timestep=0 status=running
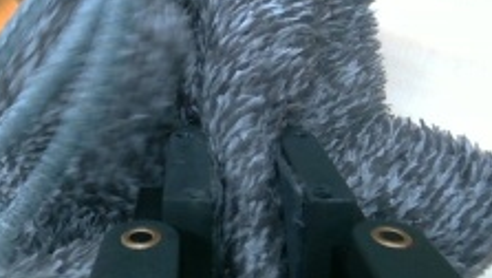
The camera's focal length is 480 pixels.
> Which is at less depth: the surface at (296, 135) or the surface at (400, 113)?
the surface at (296, 135)
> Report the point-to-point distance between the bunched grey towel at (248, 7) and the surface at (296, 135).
3.6 cm
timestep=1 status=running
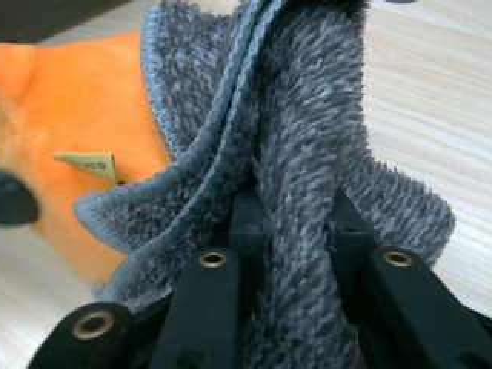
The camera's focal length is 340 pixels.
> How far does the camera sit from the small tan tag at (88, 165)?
9.6 cm
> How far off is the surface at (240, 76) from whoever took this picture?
8.4 cm
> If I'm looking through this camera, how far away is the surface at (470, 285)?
17.8 cm
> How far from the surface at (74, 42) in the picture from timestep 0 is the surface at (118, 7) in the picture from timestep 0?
1.3 cm
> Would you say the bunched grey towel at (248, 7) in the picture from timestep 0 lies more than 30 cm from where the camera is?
no
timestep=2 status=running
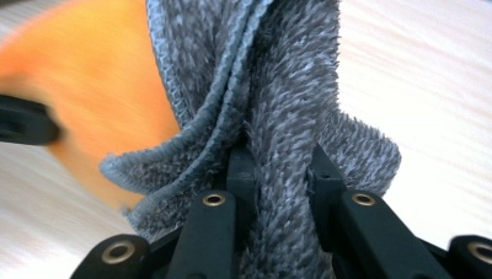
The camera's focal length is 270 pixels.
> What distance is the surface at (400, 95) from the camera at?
24.1 cm
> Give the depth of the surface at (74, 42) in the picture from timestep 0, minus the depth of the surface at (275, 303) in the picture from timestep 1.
2.9 cm
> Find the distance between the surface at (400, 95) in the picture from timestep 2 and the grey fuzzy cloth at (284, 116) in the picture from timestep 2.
20.8 cm
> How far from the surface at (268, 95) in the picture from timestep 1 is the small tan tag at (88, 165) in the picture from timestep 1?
5.4 cm
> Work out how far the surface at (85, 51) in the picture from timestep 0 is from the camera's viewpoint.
10.3 cm
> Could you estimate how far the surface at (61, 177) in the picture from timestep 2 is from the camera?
18.3 cm
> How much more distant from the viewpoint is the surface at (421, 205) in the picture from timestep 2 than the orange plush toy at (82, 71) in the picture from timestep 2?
9.5 cm
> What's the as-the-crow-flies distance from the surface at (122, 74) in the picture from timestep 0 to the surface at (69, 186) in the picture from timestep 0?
2.9 cm
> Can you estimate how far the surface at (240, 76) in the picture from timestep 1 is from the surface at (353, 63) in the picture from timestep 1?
3.1 cm
